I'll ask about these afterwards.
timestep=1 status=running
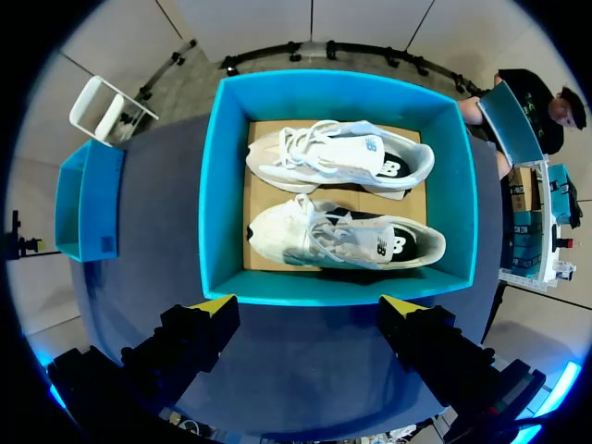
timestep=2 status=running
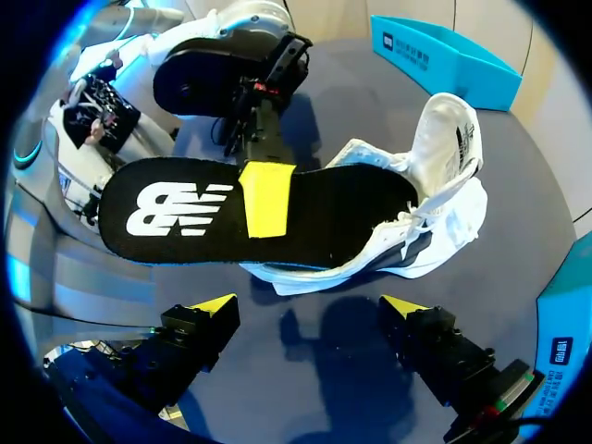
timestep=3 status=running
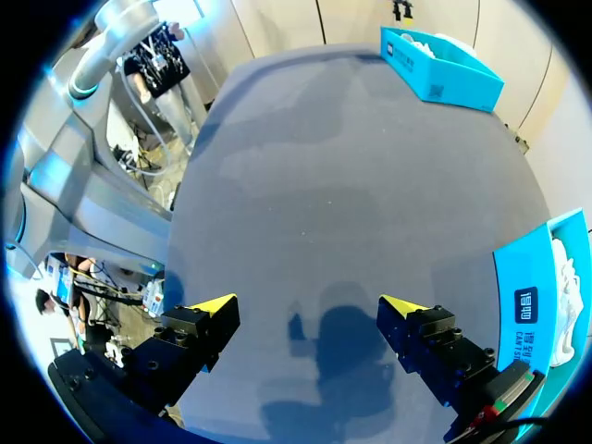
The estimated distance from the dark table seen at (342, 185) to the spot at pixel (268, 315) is 24.2 centimetres.
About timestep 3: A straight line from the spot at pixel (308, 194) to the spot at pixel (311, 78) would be 43.7 centimetres long.
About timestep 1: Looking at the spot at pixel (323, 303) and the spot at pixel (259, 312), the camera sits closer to the spot at pixel (323, 303).
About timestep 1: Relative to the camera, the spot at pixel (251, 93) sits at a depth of 24.1 centimetres.
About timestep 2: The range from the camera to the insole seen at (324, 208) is 12.6 centimetres.
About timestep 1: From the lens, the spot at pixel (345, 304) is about 20.4 centimetres away.
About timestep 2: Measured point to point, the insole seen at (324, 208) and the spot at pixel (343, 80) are 40.5 centimetres apart.
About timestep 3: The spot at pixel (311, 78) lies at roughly 47.6 centimetres from the camera.
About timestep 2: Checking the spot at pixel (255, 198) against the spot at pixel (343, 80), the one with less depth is the spot at pixel (255, 198).
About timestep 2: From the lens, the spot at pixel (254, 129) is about 9.8 centimetres away.
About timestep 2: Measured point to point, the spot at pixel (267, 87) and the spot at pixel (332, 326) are 23.1 centimetres apart.
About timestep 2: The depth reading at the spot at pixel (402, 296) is 19.3 centimetres.
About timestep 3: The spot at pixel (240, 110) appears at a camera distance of 46.9 centimetres.
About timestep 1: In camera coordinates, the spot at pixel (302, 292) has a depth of 22.8 centimetres.
